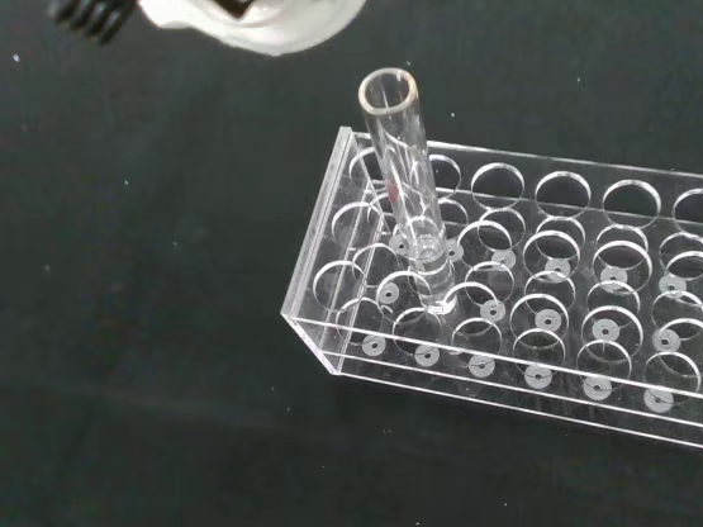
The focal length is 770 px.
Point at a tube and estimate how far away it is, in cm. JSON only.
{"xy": [408, 185], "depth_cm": 24.8}
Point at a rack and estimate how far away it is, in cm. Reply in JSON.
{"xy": [570, 337], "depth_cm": 32.8}
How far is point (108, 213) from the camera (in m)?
0.39
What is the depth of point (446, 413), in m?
0.33
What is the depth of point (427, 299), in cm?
33.0
